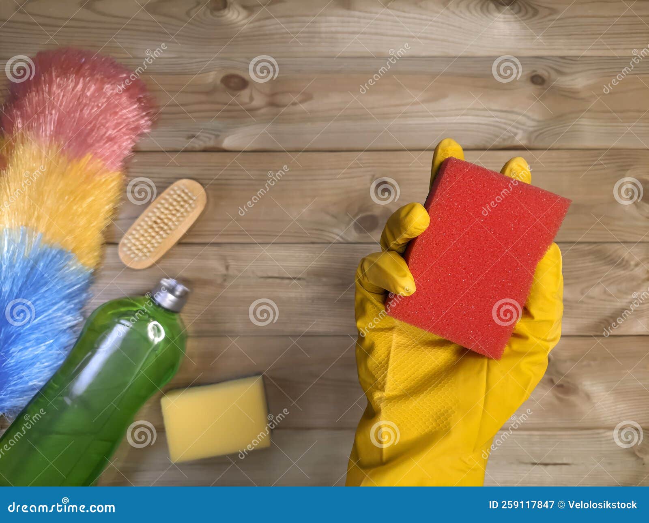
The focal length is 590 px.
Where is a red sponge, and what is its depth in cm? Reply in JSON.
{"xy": [478, 255], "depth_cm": 34.9}
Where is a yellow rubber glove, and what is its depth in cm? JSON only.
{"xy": [437, 371], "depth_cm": 40.6}
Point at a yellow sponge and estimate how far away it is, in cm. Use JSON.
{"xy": [216, 419], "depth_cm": 43.0}
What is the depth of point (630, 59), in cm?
45.9
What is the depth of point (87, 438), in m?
0.430
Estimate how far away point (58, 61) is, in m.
0.450
